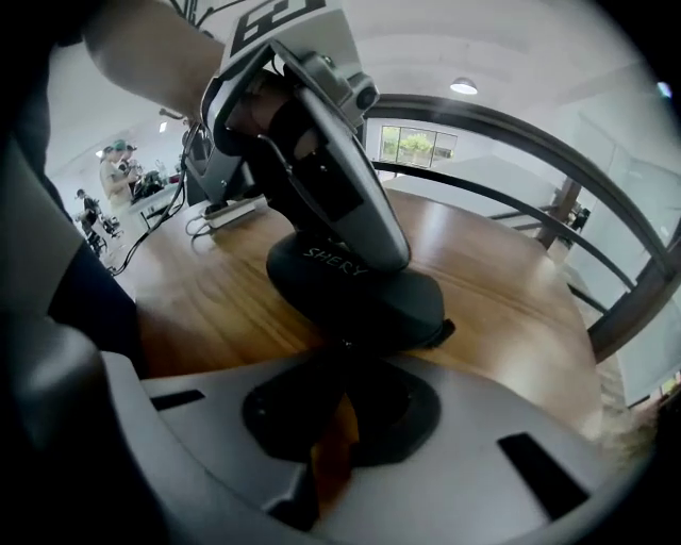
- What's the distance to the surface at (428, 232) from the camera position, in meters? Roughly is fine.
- Roughly 0.25 m.
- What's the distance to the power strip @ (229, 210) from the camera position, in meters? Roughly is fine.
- Roughly 0.27 m.
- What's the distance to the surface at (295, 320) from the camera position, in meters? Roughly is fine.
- Roughly 0.14 m.
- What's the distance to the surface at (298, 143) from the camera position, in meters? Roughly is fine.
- Roughly 0.07 m.
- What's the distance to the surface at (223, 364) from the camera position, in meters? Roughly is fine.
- Roughly 0.10 m.
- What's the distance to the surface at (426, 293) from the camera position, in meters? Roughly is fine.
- Roughly 0.10 m.
